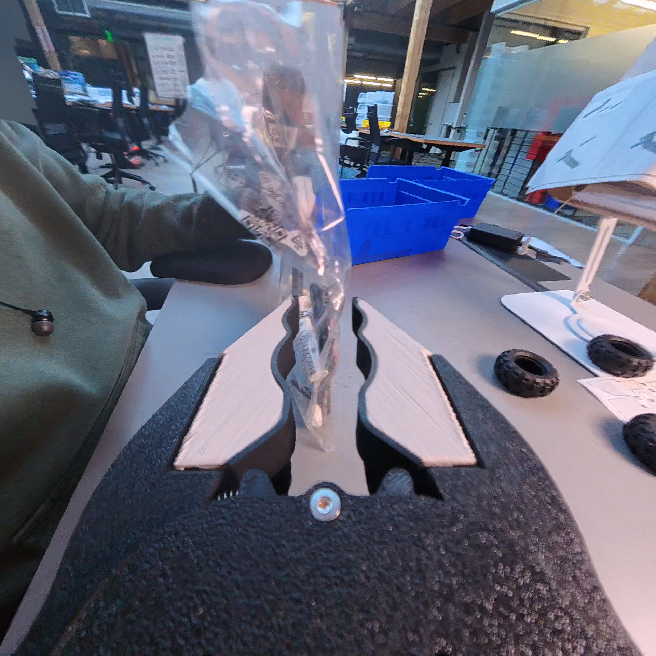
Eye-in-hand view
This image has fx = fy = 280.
Question: From this vantage point, how far off is point (x=655, y=551)?
Answer: 0.18 m.

Question: Can you estimate how far point (x=155, y=250) is from the blue bin located at (x=408, y=220)?
Answer: 0.41 m.

Question: How much distance separates the camera from point (x=622, y=105)?
Answer: 0.32 m.

Question: Can you estimate how far point (x=589, y=236) is from point (x=71, y=446)?
Answer: 4.49 m.

